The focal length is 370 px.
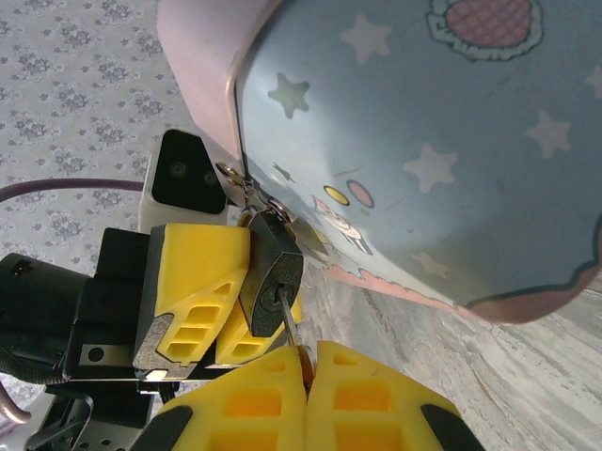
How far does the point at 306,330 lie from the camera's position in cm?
61.7

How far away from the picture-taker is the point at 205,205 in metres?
0.21

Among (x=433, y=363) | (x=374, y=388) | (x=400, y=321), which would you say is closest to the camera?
(x=374, y=388)

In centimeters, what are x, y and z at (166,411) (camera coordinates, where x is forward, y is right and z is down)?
(6.2, -2.3, 3.2)

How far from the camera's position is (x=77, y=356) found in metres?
0.16

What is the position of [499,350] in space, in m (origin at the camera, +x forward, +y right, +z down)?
(0.183, 0.099, 0.063)

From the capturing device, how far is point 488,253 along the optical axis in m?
0.05

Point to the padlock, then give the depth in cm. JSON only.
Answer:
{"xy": [270, 278], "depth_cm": 11.1}

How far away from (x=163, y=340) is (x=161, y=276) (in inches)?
1.03

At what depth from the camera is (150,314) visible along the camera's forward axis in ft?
0.42

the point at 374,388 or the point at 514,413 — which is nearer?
the point at 374,388

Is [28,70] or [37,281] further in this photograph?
[28,70]

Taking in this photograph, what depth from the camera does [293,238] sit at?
116mm

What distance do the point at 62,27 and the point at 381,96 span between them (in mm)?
826

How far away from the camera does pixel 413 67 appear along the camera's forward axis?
0.156 ft

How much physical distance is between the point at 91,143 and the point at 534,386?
0.73 metres

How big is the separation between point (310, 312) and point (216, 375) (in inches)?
16.87

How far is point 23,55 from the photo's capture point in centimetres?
64.5

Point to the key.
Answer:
(287, 325)
